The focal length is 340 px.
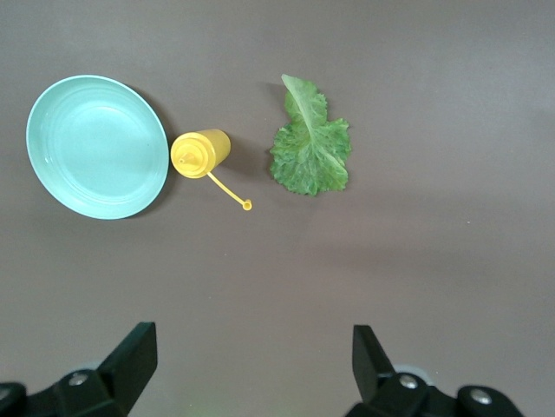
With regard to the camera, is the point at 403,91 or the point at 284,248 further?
the point at 284,248

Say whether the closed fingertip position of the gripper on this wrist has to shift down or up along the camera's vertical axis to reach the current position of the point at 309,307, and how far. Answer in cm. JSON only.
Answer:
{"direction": "down", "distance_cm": 10.2}

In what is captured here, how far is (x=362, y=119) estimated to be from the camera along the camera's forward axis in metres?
0.474

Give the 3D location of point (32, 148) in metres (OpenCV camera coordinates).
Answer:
(-0.347, -0.087, 0.466)

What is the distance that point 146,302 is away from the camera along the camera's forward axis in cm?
56.2

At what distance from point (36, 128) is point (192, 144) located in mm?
281

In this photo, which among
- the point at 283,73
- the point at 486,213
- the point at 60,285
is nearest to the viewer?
the point at 283,73

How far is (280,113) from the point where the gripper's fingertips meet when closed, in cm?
36.7

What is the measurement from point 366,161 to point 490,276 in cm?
28.5

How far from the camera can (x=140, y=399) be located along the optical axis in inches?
24.41

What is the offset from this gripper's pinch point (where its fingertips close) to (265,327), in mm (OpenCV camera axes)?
(-13, 140, 408)

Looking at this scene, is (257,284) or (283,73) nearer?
(283,73)

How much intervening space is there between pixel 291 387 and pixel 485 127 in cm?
53.3

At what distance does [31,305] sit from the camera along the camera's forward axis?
1.855ft

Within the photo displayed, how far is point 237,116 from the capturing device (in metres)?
0.475

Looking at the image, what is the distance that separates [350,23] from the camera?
44.0 cm

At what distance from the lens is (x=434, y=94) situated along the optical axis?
1.519 ft

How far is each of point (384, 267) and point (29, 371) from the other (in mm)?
657

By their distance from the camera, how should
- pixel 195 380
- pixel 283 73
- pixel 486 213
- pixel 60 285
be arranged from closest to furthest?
pixel 283 73
pixel 486 213
pixel 60 285
pixel 195 380

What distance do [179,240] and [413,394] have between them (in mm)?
475

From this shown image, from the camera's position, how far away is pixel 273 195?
1.664 feet

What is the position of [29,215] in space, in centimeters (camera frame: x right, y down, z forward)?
(-39.2, 0.8, 52.0)

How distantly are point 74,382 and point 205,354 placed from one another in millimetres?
531

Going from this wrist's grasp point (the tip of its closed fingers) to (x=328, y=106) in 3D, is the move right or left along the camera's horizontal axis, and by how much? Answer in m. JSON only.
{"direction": "right", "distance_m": 0.079}

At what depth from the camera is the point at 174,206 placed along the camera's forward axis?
513 millimetres

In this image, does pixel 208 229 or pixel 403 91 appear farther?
pixel 208 229

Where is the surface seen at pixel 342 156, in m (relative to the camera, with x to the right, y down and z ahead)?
(0.092, -0.077, 0.487)
